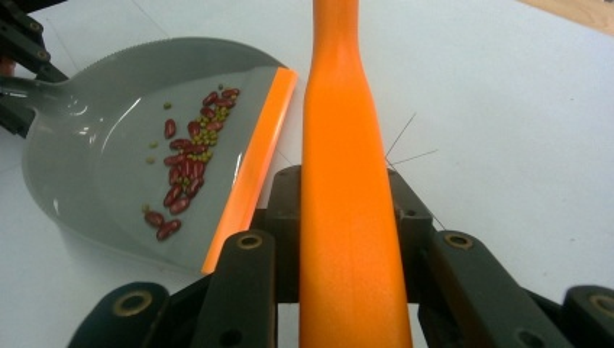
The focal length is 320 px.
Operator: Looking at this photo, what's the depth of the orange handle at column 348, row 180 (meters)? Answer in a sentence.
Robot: From the viewpoint of this photo, the orange handle at column 348, row 180 is 0.080 meters away.
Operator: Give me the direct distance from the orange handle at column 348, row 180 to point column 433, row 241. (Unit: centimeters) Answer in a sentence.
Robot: The orange handle at column 348, row 180 and point column 433, row 241 sit about 2.4 centimeters from each other.
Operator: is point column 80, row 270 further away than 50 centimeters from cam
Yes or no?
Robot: No.
